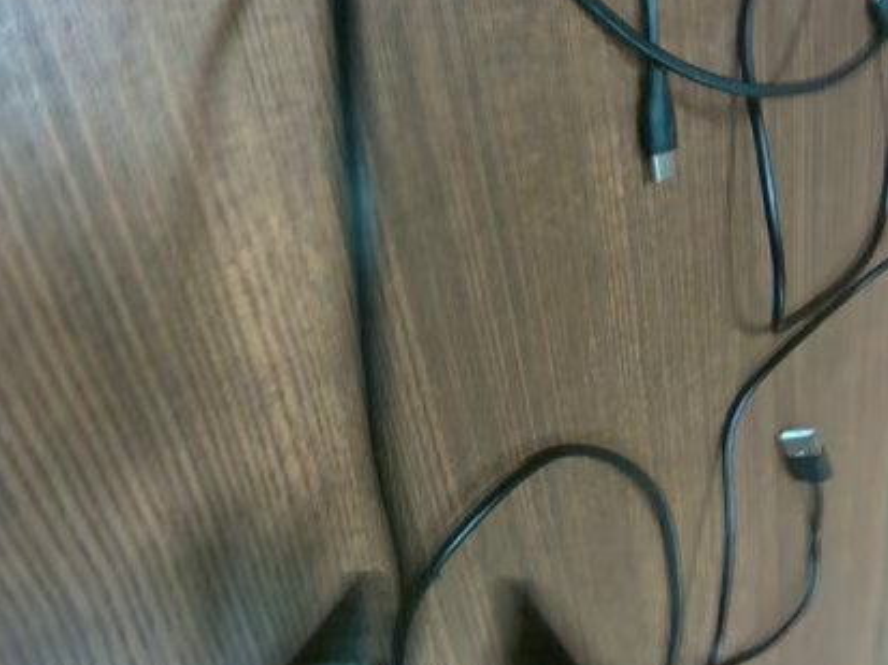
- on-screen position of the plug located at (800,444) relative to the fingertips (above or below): above
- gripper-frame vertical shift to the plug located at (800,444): 0.082 meters down
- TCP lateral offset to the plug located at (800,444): 0.145 meters right
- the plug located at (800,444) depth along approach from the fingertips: 0.170 meters
